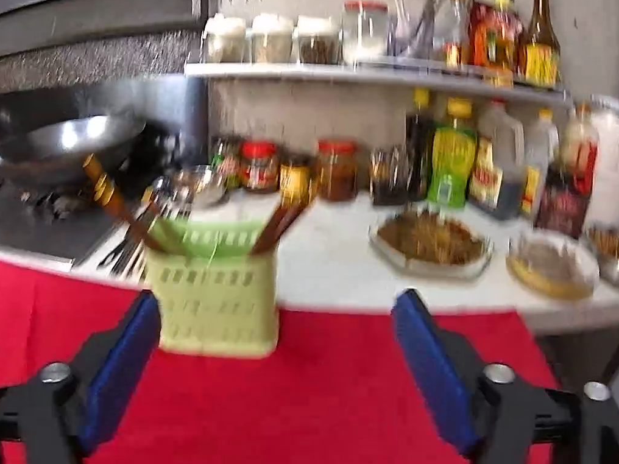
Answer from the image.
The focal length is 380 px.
### Width of the basket @ (x=217, y=298) please.
a) 11.1 inches
b) 23.9 inches
c) 51.6 inches
d) 5.1 inches
d) 5.1 inches

### depth from camera for the basket @ (x=217, y=298)
a) 9.0 inches
b) 14.8 inches
c) 5.5 inches
b) 14.8 inches

### How far does the camera sit from the wok @ (x=58, y=144)?
a) 31.9 inches
b) 20.8 inches
a) 31.9 inches

